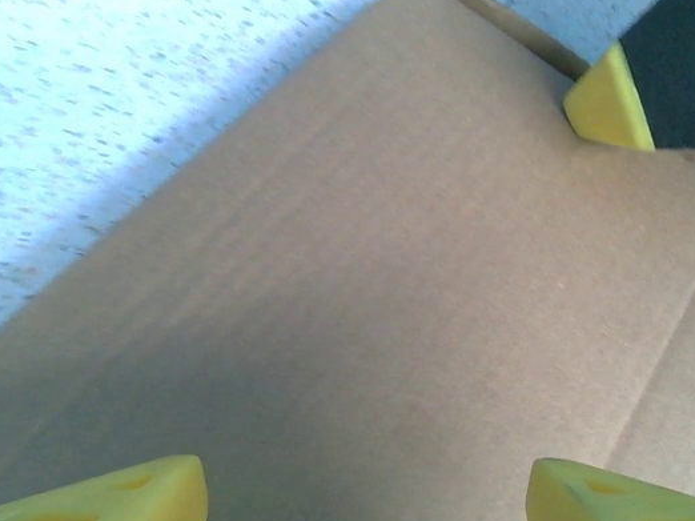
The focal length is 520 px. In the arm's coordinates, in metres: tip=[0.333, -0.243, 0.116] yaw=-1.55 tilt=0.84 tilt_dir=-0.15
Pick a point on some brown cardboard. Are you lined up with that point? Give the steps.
Brown cardboard: pixel (401, 293)
Where the gripper would land if lowered straight down: (332, 484)
Offset right in the image ≈ 0.020 m
Offset up in the image ≈ 0.055 m
Image right, in the arm's axes = (cos(yaw), sin(yaw)) = (cos(-1.55), sin(-1.55)) = (0.021, -1.000)
Image up, in the arm's axes = (-sin(yaw), cos(yaw)) = (1.000, 0.021)
Move = offset right · image right + offset up · image up = 0.020 · (0.021, -1.000) + 0.055 · (1.000, 0.021) = (0.055, -0.019) m
Target = tip + move = (0.333, -0.243) + (0.055, -0.019) = (0.388, -0.262) m
Distance to move = √(0.055² + (-0.019)²) = 0.058 m
Lined up (within 0.02 m)? 0.058 ≥ 0.02, so no
